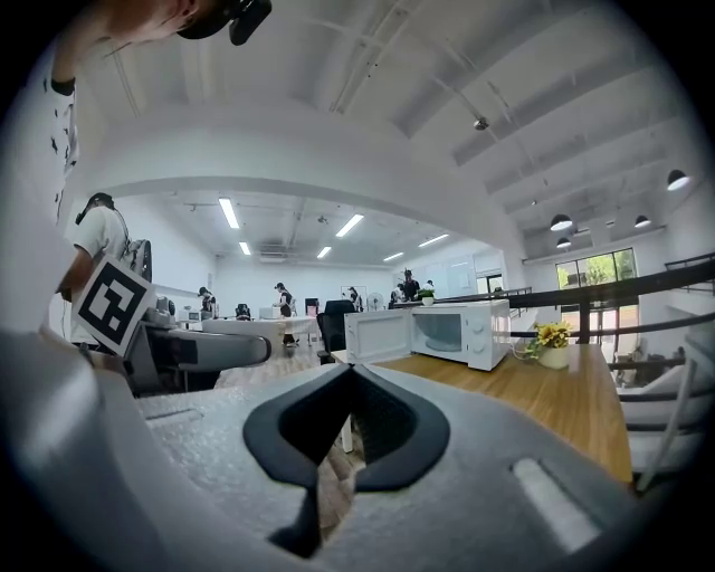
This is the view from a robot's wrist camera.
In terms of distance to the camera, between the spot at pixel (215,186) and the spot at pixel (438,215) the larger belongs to the spot at pixel (438,215).
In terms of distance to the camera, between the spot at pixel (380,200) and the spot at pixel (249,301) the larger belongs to the spot at pixel (249,301).
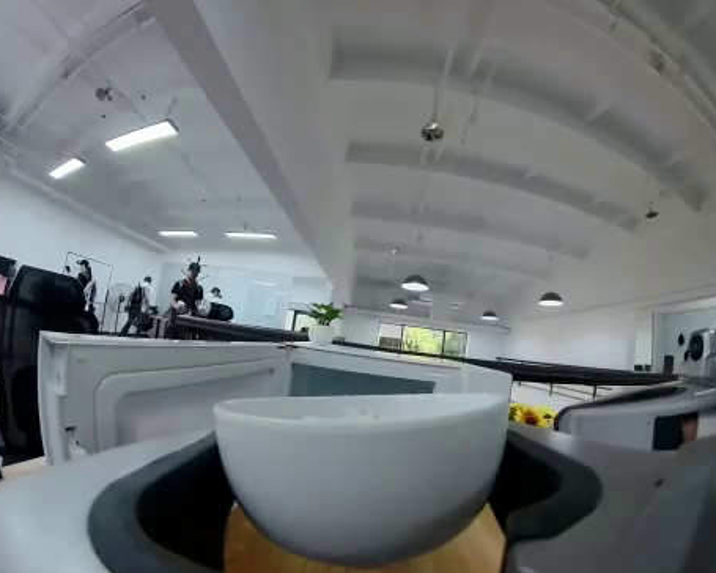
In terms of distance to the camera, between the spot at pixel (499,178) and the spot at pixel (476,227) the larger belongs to the spot at pixel (476,227).
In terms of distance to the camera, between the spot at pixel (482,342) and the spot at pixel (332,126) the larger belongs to the spot at pixel (482,342).
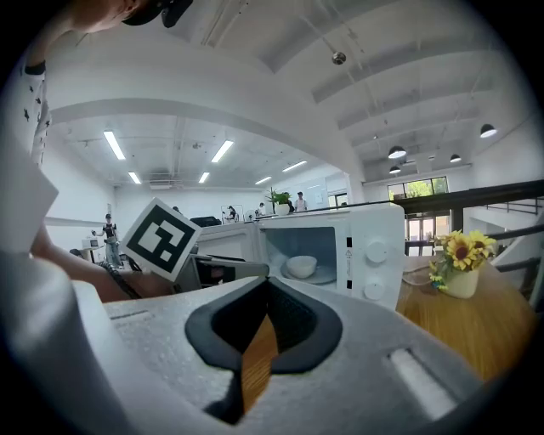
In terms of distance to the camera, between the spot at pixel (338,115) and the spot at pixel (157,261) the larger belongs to the spot at pixel (338,115).
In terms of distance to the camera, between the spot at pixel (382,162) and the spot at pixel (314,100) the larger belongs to the spot at pixel (382,162).
